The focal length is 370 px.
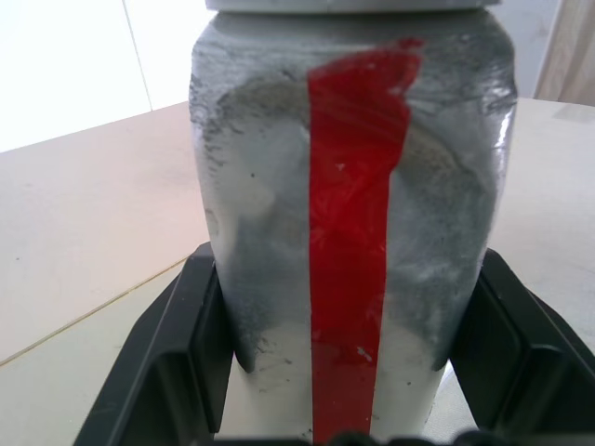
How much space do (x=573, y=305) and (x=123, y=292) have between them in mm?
265

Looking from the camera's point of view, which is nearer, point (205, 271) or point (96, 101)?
point (205, 271)

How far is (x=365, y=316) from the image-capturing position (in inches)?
2.45

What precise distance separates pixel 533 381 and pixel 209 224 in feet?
0.200

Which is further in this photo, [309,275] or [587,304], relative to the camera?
[587,304]

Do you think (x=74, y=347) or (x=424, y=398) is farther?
(x=74, y=347)

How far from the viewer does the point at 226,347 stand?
0.244 feet

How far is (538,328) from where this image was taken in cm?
6.0

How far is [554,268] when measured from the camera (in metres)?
0.228

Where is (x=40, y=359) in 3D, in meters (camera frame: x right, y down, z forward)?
(-0.135, 0.071, 0.190)

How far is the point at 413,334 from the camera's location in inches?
2.58

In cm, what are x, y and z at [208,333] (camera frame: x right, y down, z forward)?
(-1.6, 1.9, 6.4)

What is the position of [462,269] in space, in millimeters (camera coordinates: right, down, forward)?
(28, 8, 61)

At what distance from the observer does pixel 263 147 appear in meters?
0.056

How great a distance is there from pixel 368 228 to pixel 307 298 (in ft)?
0.053

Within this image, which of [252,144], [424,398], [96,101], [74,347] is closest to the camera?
[252,144]

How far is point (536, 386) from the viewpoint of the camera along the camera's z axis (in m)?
0.061

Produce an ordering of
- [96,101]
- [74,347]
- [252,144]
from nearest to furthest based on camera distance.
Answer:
[252,144] → [74,347] → [96,101]

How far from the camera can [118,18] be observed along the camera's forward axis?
1.774 feet

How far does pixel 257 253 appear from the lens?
60 mm

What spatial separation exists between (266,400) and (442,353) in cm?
3.8

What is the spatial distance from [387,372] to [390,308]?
0.64 inches

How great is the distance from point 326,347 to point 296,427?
28 millimetres
